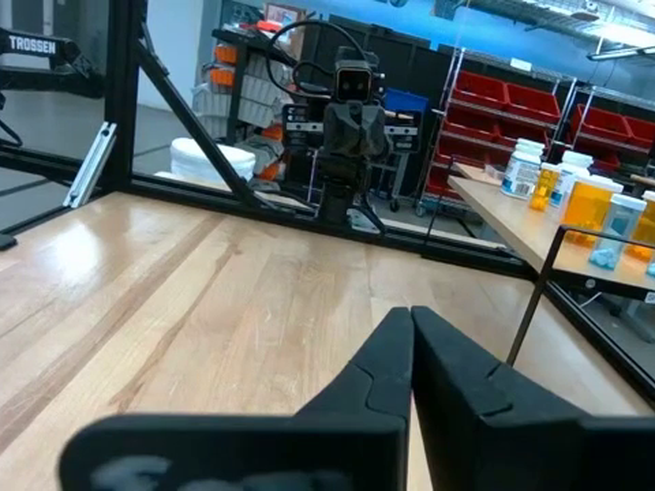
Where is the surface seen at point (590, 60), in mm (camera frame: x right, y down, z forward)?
(2684, -1890, 4277)

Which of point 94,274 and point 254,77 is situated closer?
point 94,274

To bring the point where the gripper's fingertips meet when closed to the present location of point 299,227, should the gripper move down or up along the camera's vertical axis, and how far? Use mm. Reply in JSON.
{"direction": "up", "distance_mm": 50}

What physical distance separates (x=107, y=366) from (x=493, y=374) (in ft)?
1.17

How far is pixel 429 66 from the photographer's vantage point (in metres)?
4.23

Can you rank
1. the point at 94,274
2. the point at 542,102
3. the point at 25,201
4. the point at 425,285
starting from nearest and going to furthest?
the point at 94,274
the point at 425,285
the point at 25,201
the point at 542,102

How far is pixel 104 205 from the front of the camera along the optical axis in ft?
2.23

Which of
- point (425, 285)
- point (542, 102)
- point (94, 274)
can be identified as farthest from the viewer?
point (542, 102)

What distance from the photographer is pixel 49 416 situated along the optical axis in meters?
0.30

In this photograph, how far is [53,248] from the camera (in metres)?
0.52

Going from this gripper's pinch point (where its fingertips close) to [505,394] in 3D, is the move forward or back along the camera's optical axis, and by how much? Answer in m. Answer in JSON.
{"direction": "back", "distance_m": 0.047}

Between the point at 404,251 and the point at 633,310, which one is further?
the point at 633,310

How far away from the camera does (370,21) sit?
14.271 feet

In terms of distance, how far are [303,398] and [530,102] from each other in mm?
4494

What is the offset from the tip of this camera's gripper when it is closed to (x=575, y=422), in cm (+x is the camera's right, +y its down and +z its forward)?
(0.1, -0.4, -7.3)

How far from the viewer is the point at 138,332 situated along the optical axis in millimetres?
404

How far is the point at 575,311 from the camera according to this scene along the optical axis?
0.62m

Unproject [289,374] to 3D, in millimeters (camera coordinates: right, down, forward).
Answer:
(-32, 112, 386)

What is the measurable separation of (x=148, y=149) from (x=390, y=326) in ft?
13.38

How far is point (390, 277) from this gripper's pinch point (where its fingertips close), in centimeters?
53.8

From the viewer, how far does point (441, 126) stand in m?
4.26

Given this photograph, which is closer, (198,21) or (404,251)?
(404,251)

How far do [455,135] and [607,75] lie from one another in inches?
68.93

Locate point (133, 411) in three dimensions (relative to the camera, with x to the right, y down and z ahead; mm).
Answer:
(-134, 115, 316)

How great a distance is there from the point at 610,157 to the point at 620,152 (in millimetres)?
100

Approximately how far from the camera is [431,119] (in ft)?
14.23

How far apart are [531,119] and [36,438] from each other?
455.8 cm
